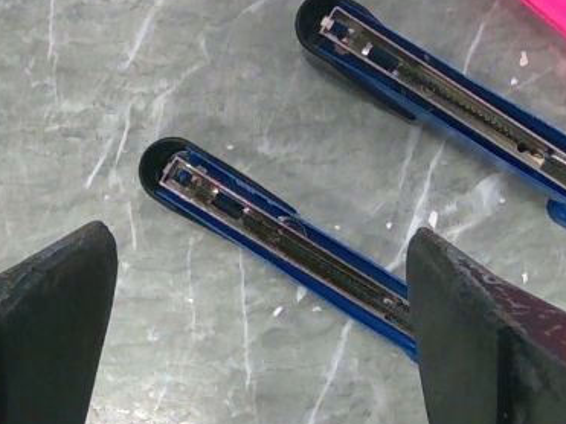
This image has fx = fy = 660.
**Question:** Can you tell if the spot at pixel x=395, y=226 is more than 40 cm away from the camera?
[a] Yes [b] No
**Answer:** [b] No

**Question:** Can you tell if the spot at pixel x=350, y=346 is more than 18 cm away from the camera?
[a] Yes [b] No
**Answer:** [a] Yes

**Question:** Can you tell if the spot at pixel x=498, y=295 is more than 4 cm away from the camera?
[a] Yes [b] No
**Answer:** [a] Yes

**Question:** Can you tell if the spot at pixel x=266, y=372 is more than 58 cm away from the camera?
[a] No [b] Yes
**Answer:** [a] No

**Question:** Can you tell if the spot at pixel x=530, y=189 is more than 20 cm away from the camera?
[a] No [b] Yes
**Answer:** [b] Yes

**Question:** Can you tell if the spot at pixel x=179, y=150 is more than 14 cm away from the camera?
[a] Yes [b] No
**Answer:** [a] Yes

**Question:** how far apart the spot at pixel x=229, y=130 and the spot at pixel x=530, y=189
[a] 13.7 cm [b] 28.3 cm [c] 19.7 cm
**Answer:** [a] 13.7 cm

